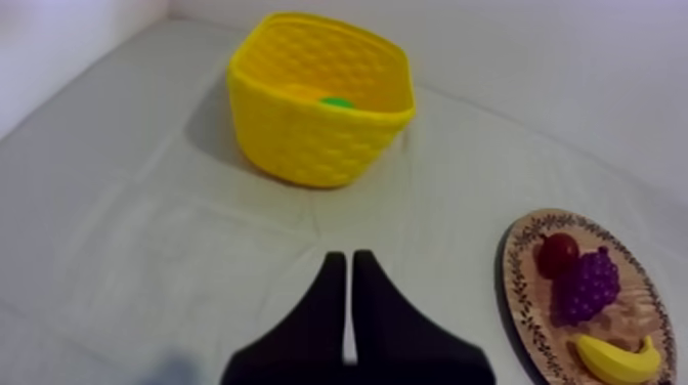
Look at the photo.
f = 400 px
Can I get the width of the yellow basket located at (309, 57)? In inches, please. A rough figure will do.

~7 in

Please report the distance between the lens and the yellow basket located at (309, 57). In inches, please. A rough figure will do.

~21 in

